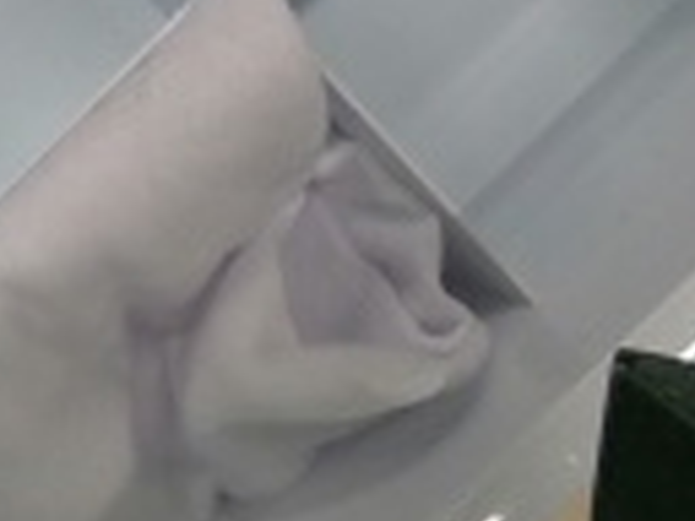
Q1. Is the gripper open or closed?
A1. It can't be told, as only a dark part that may be one finger shows at the lower right.

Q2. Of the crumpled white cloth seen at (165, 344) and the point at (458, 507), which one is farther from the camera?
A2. The crumpled white cloth seen at (165, 344).

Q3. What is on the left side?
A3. Crumpled pale grey fabric

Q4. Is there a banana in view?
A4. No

